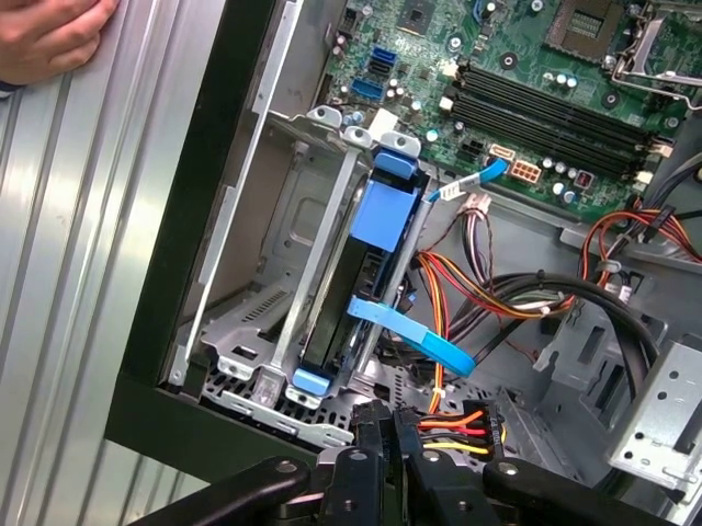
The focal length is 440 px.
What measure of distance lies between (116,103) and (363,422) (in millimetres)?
343

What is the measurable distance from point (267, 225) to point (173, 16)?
0.593 feet

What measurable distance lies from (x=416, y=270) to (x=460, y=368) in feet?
0.523

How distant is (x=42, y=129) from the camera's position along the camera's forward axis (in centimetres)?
36.2

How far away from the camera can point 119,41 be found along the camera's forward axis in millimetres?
344

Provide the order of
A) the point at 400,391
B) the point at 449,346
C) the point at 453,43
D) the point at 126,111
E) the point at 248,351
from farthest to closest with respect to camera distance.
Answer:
the point at 126,111, the point at 453,43, the point at 400,391, the point at 248,351, the point at 449,346

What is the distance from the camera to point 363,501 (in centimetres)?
8.7

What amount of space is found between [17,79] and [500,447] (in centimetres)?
43.0

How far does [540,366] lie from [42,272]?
1.370 ft

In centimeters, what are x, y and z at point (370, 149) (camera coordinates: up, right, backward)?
(5.1, 0.8, -18.6)

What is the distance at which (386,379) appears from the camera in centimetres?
28.5

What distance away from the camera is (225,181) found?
7.12 inches

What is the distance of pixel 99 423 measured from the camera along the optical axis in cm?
40.2

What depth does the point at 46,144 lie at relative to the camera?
0.364m

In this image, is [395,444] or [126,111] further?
[126,111]

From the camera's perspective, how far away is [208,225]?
18.2cm

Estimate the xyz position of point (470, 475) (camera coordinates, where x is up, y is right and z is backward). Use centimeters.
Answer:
(-4.9, 2.8, -10.2)

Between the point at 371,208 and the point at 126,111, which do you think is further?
the point at 126,111

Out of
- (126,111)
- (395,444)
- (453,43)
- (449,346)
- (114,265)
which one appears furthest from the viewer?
(114,265)

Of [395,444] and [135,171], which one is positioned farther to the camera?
[135,171]

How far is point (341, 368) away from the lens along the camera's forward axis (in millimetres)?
208

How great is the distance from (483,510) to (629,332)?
20.1 centimetres

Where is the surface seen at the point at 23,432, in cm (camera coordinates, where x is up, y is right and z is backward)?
(-15.6, -31.2, -40.9)
